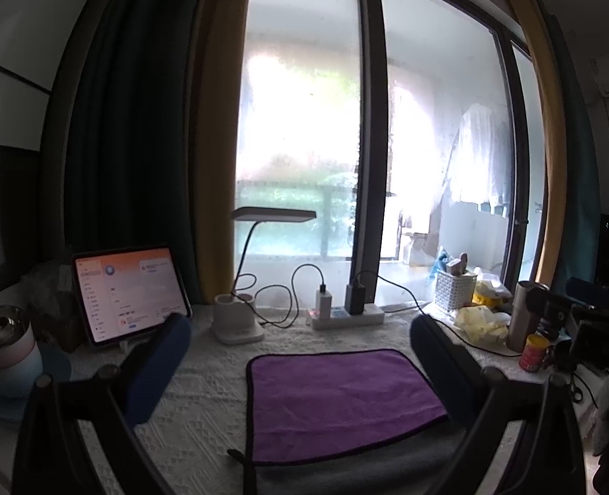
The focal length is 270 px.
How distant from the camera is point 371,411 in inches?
12.78

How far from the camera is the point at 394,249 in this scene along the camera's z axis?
0.86m

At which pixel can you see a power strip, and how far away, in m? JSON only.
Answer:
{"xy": [345, 315], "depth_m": 0.621}

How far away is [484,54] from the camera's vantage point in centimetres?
80.6

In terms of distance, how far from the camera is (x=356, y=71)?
71.9 cm

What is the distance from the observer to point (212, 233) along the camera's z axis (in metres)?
0.58

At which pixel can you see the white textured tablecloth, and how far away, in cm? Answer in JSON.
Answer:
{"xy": [200, 421], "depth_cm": 27.9}

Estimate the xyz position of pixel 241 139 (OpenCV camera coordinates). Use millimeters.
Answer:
(-173, -300, 683)

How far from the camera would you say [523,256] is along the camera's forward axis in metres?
0.99

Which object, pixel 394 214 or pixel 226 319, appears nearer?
pixel 226 319

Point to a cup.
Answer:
(5, 352)

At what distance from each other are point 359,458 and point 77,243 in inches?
27.18

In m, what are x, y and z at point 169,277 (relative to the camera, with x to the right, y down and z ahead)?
(-0.299, 0.067, 0.533)

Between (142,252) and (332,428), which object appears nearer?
(332,428)

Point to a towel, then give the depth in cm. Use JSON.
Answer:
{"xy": [339, 400], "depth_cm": 35.2}

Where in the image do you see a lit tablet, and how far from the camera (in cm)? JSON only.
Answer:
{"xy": [129, 293], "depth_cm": 43.9}

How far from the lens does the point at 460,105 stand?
0.82 m

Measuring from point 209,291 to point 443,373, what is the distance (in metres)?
0.62

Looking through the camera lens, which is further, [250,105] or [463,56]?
[463,56]

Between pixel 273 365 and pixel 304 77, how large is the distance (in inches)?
30.09

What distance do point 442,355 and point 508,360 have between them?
544 millimetres

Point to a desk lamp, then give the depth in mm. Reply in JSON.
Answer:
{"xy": [239, 322], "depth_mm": 542}

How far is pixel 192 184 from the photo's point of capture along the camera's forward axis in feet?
1.79
